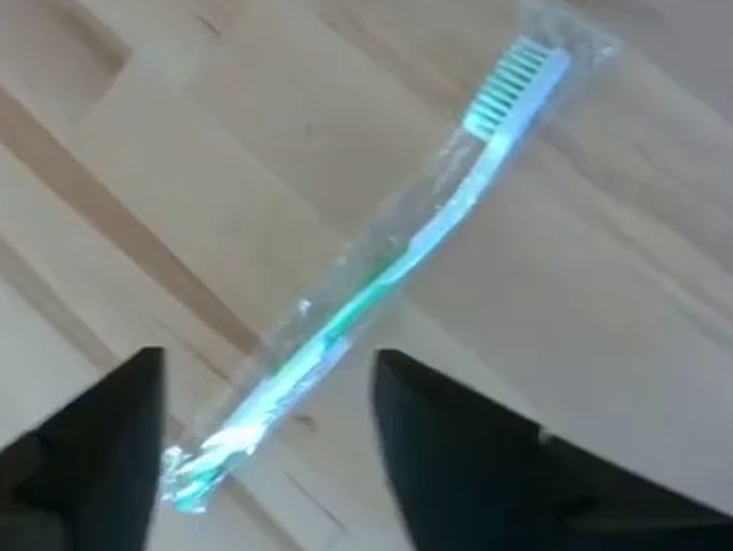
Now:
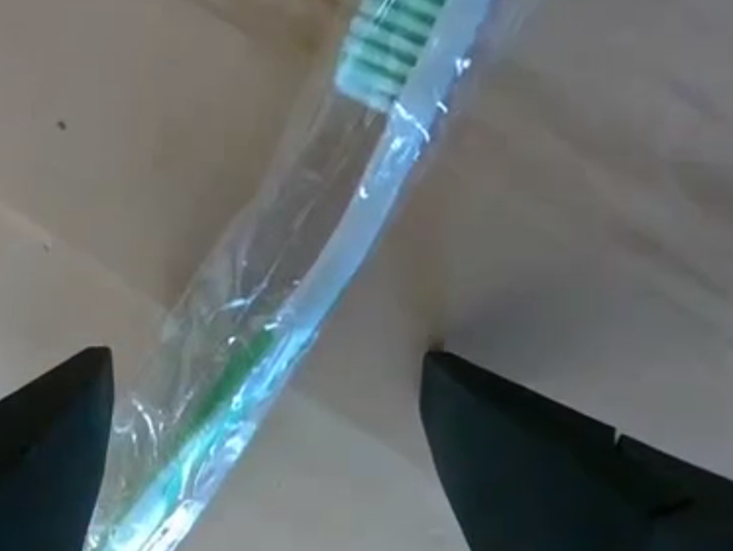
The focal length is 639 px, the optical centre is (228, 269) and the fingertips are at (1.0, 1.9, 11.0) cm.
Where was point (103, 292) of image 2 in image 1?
[312, 221]
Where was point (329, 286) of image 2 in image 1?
[440, 229]
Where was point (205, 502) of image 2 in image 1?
[351, 344]
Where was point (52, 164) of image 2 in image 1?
[296, 149]
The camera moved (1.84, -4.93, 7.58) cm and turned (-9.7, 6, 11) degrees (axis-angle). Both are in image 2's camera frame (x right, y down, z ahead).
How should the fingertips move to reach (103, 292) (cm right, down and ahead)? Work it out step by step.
Match in image 1: (312, 221)
Lens distortion: small
With the camera's turn undone = (312, 221) rotated by (9.7, -6, -11) degrees = (225, 102)
Shift in y = 102 - 292 = -190 px
Pixels from centre = 102 - 269 = -167 px
Depth = (focal length · move down - pixels from centre · move ahead) / shift = (639 · (-4.93) - (-167) · 7.58) / (-190) = (-3150.27 - (-1265.86)) / (-190) = -1884.41 / (-190) = 9.9 cm
Right of the camera = (x - centre x) · depth / focal length = (103 - 228) · 9.9 / 639 = -1.9 cm
Down from the camera = (y - centre y) · depth / focal length = (292 - 269) · 9.9 / 639 = 0.4 cm
Offset = (right, down, depth) - fingertips = (-1.9, 0.4, 9.9) - (1.0, 1.9, 11.0) = (-2.9, -1.5, -1.1) cm
If I closed now, would that point be between the fingertips? no
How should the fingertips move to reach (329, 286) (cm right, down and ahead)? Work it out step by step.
Match in image 1: (440, 229)
Lens distortion: small
With the camera's turn undone = (440, 229) rotated by (9.7, -6, -11) degrees = (352, 87)
Shift in y = 87 - 286 = -199 px
Pixels from centre = 87 - 269 = -182 px
Depth = (focal length · move down - pixels from centre · move ahead) / shift = (639 · (-4.93) - (-182) · 7.58) / (-199) = (-3150.27 - (-1379.56)) / (-199) = -1770.71 / (-199) = 8.9 cm
Right of the camera = (x - centre x) · depth / focal length = (329 - 228) · 8.9 / 639 = 1.4 cm
Down from the camera = (y - centre y) · depth / focal length = (286 - 269) · 8.9 / 639 = 0.2 cm
Offset = (right, down, depth) - fingertips = (1.4, 0.2, 8.9) - (1.0, 1.9, 11.0) = (0.4, -1.7, -2.1) cm
If I closed now, would that point be between the fingertips? no
